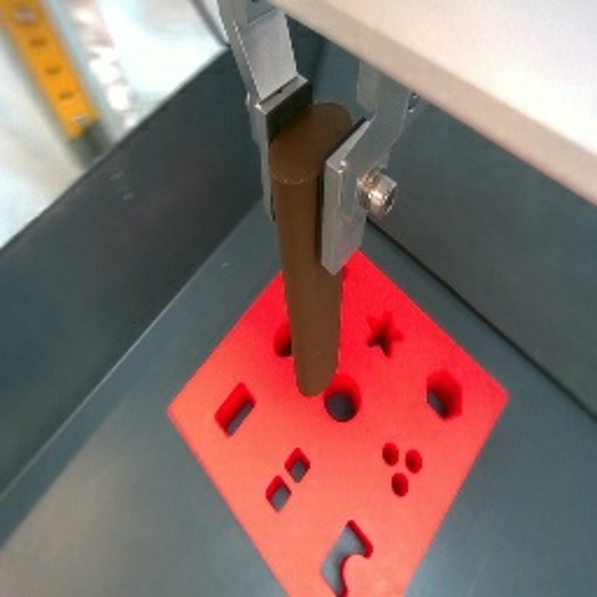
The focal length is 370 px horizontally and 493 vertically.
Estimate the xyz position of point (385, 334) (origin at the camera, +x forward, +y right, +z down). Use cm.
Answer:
(39.2, 10.1, 2.9)

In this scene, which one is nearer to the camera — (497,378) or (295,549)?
(295,549)

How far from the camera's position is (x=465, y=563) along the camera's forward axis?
0.333 m

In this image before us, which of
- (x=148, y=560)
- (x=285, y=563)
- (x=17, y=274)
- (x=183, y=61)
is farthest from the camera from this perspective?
(x=183, y=61)

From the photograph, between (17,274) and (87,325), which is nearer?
(17,274)

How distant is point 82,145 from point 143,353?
0.591ft

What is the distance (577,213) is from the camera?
35.1 centimetres

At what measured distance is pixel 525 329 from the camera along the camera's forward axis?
0.392 meters

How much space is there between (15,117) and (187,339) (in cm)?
23.0

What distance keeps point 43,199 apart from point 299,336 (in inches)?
11.50

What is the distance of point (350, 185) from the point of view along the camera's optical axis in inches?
4.46

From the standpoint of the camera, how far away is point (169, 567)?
0.344 metres

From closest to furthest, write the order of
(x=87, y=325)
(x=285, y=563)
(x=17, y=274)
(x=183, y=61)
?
(x=285, y=563), (x=17, y=274), (x=87, y=325), (x=183, y=61)

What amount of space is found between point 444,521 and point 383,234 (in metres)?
0.256

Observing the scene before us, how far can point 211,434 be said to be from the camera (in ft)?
1.112

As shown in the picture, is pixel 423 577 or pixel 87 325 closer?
pixel 423 577

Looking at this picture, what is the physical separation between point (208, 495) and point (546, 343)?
0.374 meters

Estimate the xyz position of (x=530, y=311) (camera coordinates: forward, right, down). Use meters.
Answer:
(0.387, 0.256, 0.011)

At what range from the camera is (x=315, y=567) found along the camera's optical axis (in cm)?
29.5

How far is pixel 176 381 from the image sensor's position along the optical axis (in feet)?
1.353

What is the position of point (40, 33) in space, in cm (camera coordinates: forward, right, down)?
(30.5, -21.2, -16.8)

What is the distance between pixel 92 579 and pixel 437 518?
32.1cm

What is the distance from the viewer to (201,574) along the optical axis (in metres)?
0.341
